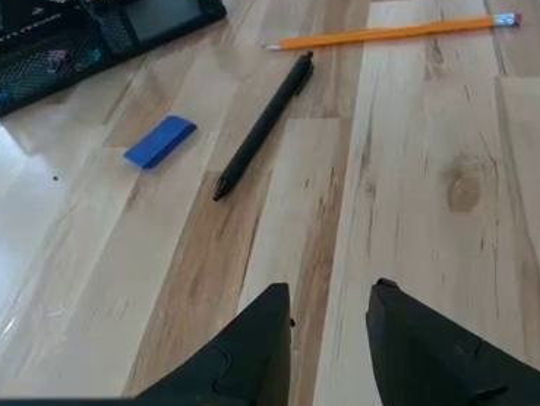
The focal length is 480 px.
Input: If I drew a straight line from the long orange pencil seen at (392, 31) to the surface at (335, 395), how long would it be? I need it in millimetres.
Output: 265
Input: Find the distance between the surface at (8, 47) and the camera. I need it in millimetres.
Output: 390
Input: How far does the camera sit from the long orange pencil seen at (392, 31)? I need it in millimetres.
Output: 349
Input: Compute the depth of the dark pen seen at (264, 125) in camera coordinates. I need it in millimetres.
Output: 307
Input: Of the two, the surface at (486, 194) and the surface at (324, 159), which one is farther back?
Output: surface at (324, 159)
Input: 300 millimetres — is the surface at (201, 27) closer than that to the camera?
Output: No.
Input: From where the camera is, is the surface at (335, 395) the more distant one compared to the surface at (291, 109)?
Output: No.
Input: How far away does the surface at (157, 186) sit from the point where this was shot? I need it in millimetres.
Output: 292
